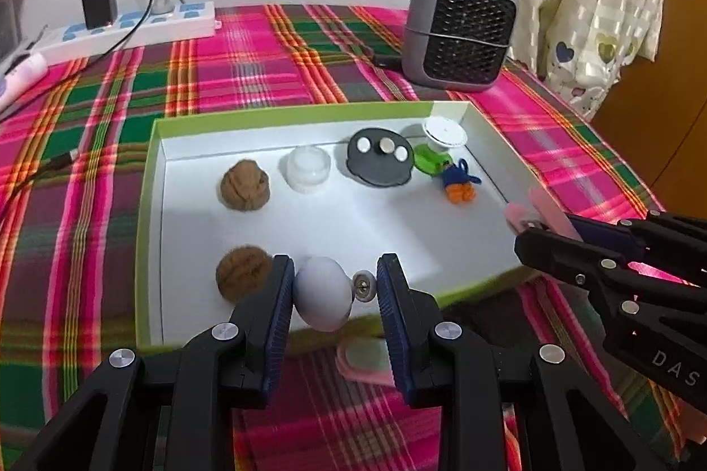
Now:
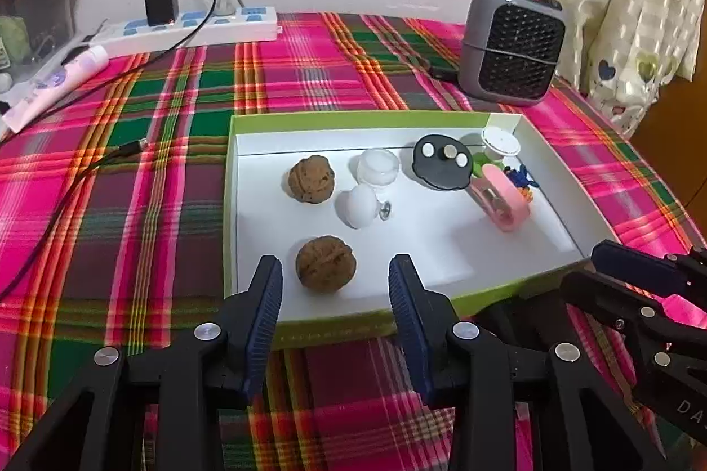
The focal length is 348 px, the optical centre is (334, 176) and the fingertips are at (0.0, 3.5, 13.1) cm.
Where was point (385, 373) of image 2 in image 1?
[319, 391]
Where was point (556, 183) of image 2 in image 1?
[507, 173]
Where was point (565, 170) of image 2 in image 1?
[517, 159]
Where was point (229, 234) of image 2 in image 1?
[146, 247]
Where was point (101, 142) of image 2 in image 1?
[36, 155]
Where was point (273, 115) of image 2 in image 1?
[202, 116]
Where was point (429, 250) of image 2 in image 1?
[363, 254]
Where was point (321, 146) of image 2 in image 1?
[250, 146]
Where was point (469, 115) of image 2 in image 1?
[411, 104]
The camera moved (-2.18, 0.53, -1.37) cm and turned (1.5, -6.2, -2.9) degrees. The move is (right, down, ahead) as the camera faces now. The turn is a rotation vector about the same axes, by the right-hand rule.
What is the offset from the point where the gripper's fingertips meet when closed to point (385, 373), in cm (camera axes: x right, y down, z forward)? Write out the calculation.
Same point in image 1: (319, 391)
Lens distortion: too large to triangulate
Depth ≈ 14.7 cm
Right of the camera ≈ 2.4 cm
Down from the camera ≈ 9.5 cm
Offset = (right, down, depth) - fingertips = (2.4, 9.5, 14.7) - (0.0, 3.5, 13.1) = (2.4, 6.0, 1.6) cm
Between the fingers? no
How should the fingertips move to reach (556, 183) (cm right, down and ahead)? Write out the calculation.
Same point in image 1: (507, 173)
Lens distortion: too large to triangulate
Depth ≈ 23.2 cm
Right of the camera ≈ 17.4 cm
Down from the camera ≈ 0.5 cm
Offset = (right, down, depth) - fingertips = (17.4, 0.5, 23.2) - (0.0, 3.5, 13.1) = (17.4, -3.0, 10.1) cm
Between the fingers? no
